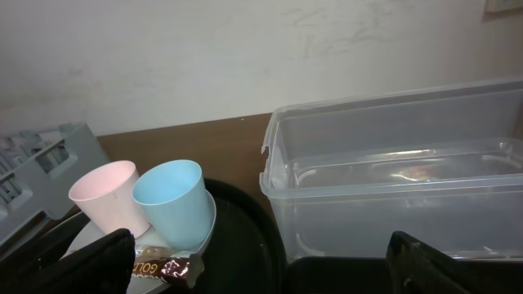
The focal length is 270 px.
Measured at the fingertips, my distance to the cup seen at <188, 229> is 20.2 centimeters.
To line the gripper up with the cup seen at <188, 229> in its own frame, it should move 7.5 centimeters to the left and 12.2 centimeters down.
